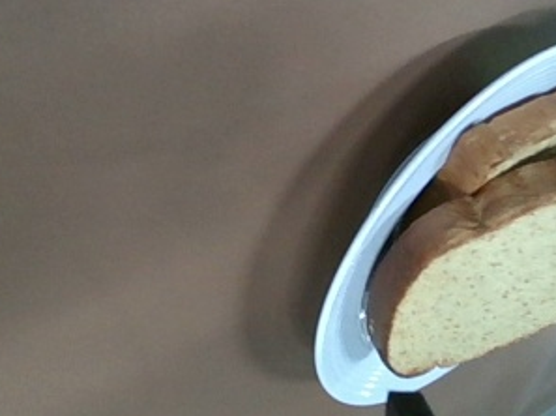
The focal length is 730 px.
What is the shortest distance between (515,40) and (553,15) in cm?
2.6

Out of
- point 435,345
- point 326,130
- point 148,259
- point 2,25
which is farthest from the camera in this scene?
point 435,345

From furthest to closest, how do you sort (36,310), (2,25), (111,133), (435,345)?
1. (435,345)
2. (36,310)
3. (111,133)
4. (2,25)

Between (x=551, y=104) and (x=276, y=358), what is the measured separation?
0.589 ft

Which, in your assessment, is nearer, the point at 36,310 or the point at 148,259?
the point at 36,310

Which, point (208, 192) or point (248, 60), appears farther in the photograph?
point (208, 192)

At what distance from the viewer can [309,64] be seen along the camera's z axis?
264 mm

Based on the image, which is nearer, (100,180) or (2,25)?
(2,25)

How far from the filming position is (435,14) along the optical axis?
11.45 inches

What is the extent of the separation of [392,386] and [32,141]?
0.267m

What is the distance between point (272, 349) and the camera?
0.370 metres

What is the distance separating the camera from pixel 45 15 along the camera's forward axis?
7.42 inches

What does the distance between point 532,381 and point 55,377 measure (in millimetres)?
536

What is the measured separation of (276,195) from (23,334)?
11.1cm

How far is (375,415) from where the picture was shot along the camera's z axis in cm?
51.1

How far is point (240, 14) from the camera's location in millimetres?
229

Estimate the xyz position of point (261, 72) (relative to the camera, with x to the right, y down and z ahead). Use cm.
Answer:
(-0.6, -4.7, 25.0)

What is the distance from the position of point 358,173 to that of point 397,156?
24mm

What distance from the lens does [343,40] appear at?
10.48 inches

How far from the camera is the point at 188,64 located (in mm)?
229

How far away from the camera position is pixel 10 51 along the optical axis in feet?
0.616

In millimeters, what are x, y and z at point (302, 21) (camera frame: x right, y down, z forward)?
(8, -64, 248)

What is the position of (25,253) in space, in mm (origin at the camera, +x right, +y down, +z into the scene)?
(-83, 15, 233)
